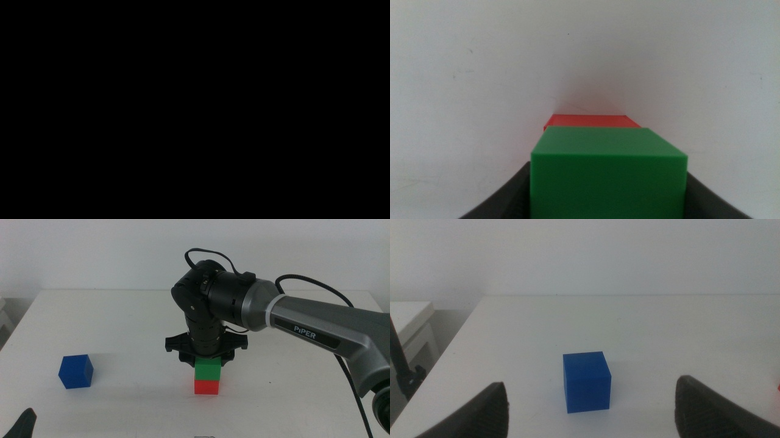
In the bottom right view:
How far would my fingertips travel in a straight line to get to the blue cube at pixel column 586, row 381, in mm? Roughly is fine. Say it as you would aloud. one hundred ninety millimetres
